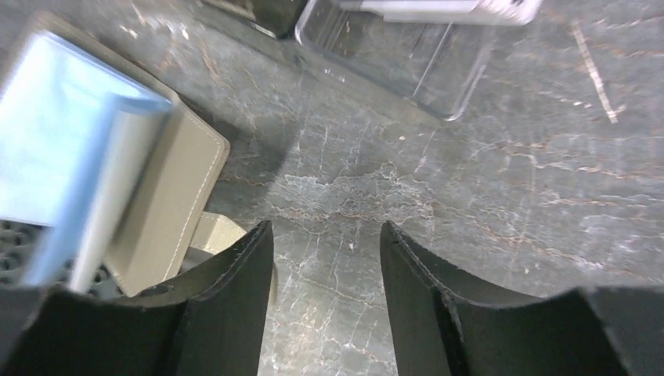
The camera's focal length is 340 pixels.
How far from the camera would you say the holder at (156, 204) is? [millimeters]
about 213 mm

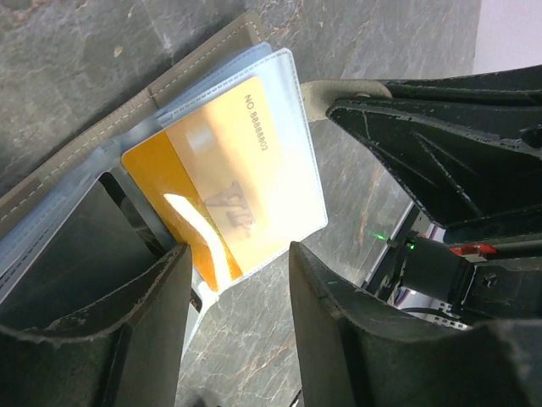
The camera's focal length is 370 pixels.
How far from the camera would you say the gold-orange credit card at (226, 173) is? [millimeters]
about 138 mm

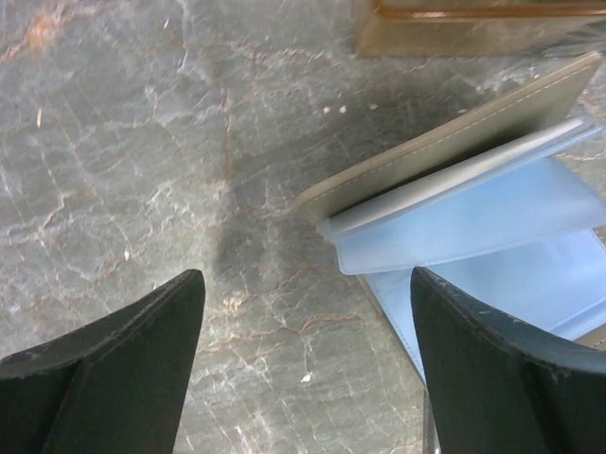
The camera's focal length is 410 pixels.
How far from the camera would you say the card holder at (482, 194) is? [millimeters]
about 149 mm

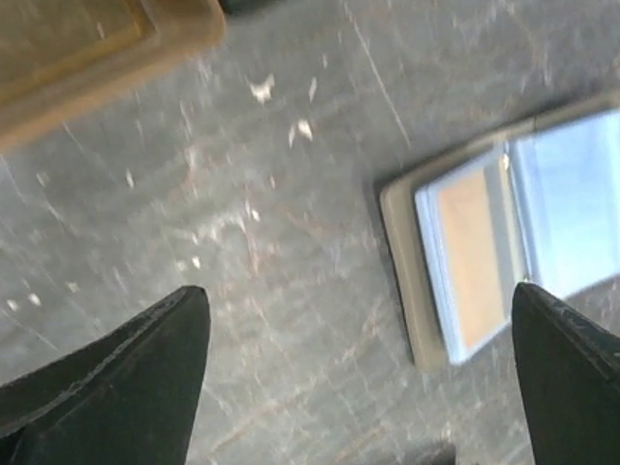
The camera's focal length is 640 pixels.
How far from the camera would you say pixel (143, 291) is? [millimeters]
about 261 mm

